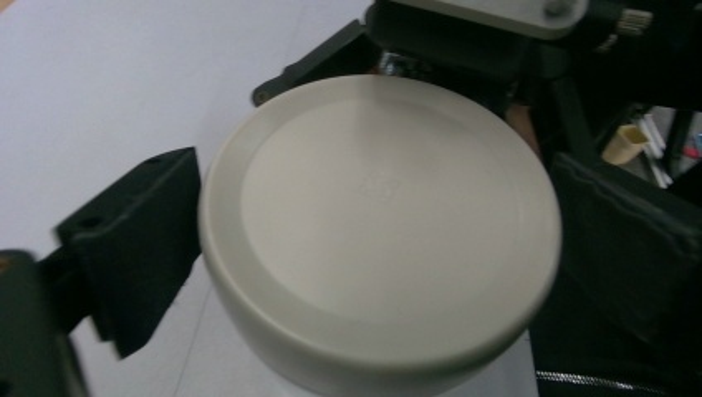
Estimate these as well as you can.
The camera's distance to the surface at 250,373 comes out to 0.20 metres.
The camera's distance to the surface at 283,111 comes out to 0.09 metres.
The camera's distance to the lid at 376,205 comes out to 0.08 metres.
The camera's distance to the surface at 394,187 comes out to 0.08 metres.
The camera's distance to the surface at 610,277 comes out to 0.07 metres.
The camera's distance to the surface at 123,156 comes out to 0.28 metres.
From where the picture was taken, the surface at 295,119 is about 0.09 metres away.
